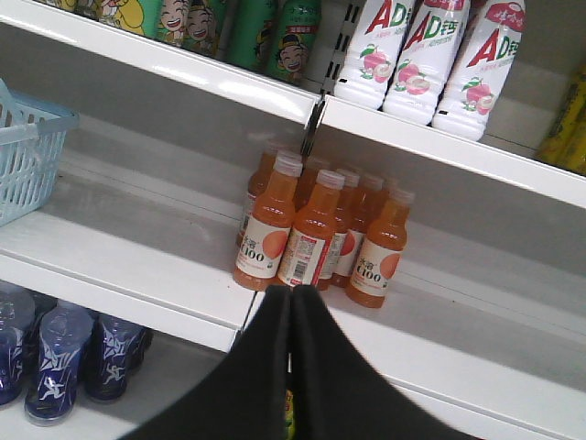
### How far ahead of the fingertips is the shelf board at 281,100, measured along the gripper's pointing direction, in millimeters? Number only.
385

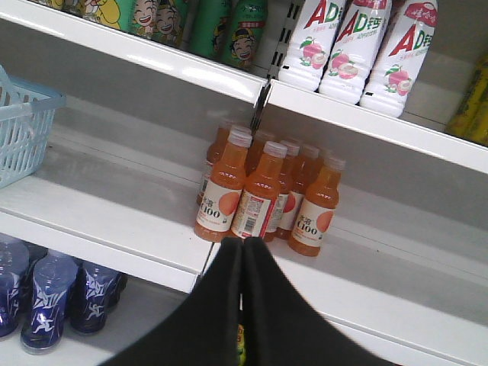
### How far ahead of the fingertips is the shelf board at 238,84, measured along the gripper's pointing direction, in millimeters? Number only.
385

